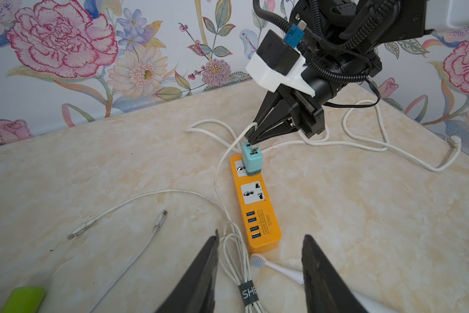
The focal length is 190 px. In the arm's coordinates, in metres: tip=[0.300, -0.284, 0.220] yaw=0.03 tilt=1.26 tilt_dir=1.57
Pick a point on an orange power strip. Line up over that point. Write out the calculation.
Orange power strip: at (263, 232)
Spot straight below the gripper: (248, 305)
Gap right in the image: about 0.017 m
Gap up in the image: about 0.074 m
Image right, in the arm's axes = (cos(yaw), sin(yaw)) = (cos(0.03), sin(0.03)) = (1.000, 0.030)
Image up, in the arm's axes = (-sin(yaw), cos(yaw)) = (-0.030, 1.000)
Move = gap right * image right + gap up * image up = 0.017 * (1.000, 0.030) + 0.074 * (-0.030, 1.000) = (0.015, 0.075) m
Goal = tip + move = (0.300, -0.284) + (0.015, 0.075) = (0.315, -0.209) m
Distance to move = sqrt(0.015^2 + 0.075^2) = 0.076 m
Lined up already (within 0.02 m)? 0.076 >= 0.02, so no
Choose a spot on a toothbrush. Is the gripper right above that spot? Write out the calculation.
Toothbrush: at (257, 262)
Spot straight below the gripper: (248, 305)
Gap right in the image: about 0.011 m
Gap up in the image: about 0.045 m
Image right, in the arm's axes = (cos(yaw), sin(yaw)) = (cos(0.03), sin(0.03)) = (1.000, 0.030)
Image up, in the arm's axes = (-sin(yaw), cos(yaw)) = (-0.030, 1.000)
Move = gap right * image right + gap up * image up = 0.011 * (1.000, 0.030) + 0.045 * (-0.030, 1.000) = (0.010, 0.045) m
Goal = tip + move = (0.300, -0.284) + (0.010, 0.045) = (0.310, -0.239) m
Distance to move = sqrt(0.010^2 + 0.045^2) = 0.046 m
Lined up (within 0.02 m)? 0.046 >= 0.02, so no
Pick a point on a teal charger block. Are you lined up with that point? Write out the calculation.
Teal charger block: at (251, 157)
Spot straight below the gripper: (248, 305)
Gap right in the image: about -0.004 m
Gap up in the image: about 0.169 m
Image right, in the arm's axes = (cos(yaw), sin(yaw)) = (cos(0.03), sin(0.03)) = (1.000, 0.030)
Image up, in the arm's axes = (-sin(yaw), cos(yaw)) = (-0.030, 1.000)
Move = gap right * image right + gap up * image up = -0.004 * (1.000, 0.030) + 0.169 * (-0.030, 1.000) = (-0.009, 0.169) m
Goal = tip + move = (0.300, -0.284) + (-0.009, 0.169) = (0.291, -0.115) m
Distance to move = sqrt((-0.009)^2 + 0.169^2) = 0.169 m
Lined up (within 0.02 m)? 0.169 >= 0.02, so no
